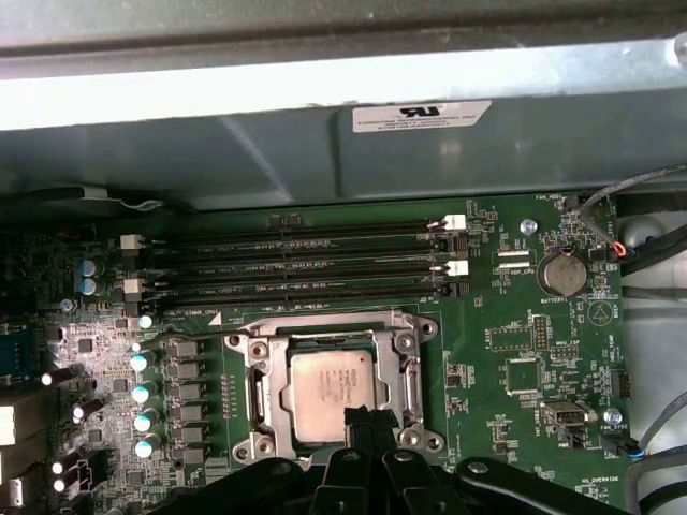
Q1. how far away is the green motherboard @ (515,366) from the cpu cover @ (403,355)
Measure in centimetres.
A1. It's about 5.6 centimetres.

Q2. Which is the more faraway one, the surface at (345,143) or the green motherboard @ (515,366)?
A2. The green motherboard @ (515,366), I'd say.

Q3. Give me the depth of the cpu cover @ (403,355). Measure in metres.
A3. 0.201 metres.

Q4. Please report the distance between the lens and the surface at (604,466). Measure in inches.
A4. Close to 8.1 inches.

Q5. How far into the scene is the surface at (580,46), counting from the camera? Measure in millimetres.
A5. Maybe 58 millimetres.

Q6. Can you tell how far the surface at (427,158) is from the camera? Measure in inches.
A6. 5.4 inches, roughly.

